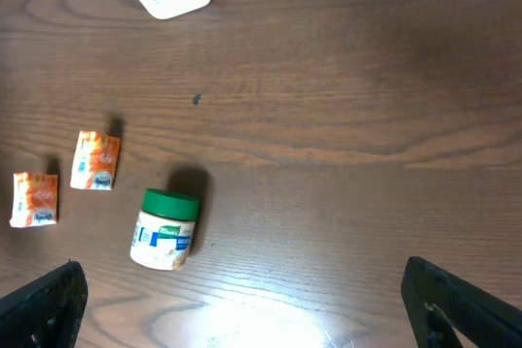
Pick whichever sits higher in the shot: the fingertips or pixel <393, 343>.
The fingertips are higher in the shot.
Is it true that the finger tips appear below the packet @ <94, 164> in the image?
Yes.
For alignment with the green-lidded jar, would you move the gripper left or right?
Left, no doubt.
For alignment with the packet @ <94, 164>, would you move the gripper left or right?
Left, no doubt.
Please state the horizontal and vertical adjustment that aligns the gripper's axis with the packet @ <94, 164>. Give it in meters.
Go 0.188 m left and 0.087 m down.
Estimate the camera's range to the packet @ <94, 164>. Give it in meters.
Looks like 0.402 m.
